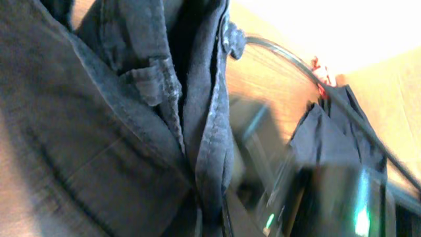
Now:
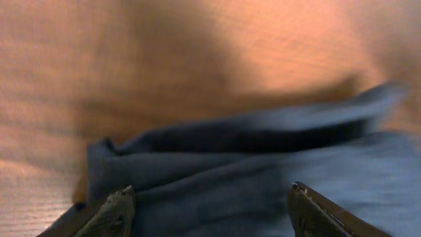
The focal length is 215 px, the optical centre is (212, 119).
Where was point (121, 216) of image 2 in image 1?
on the gripper
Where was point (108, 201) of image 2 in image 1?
on the gripper
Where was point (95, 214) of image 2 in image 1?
on the gripper
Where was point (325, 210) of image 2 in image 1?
on the gripper
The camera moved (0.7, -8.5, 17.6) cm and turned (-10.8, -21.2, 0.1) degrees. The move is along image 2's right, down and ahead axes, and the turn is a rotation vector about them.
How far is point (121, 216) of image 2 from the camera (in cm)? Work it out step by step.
In image 1: it moves with the camera, so can't triangulate
Estimated depth ~ 7.9 cm
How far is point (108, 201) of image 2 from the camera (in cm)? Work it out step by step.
In image 1: it moves with the camera, so can't triangulate
Estimated depth ~ 7.4 cm
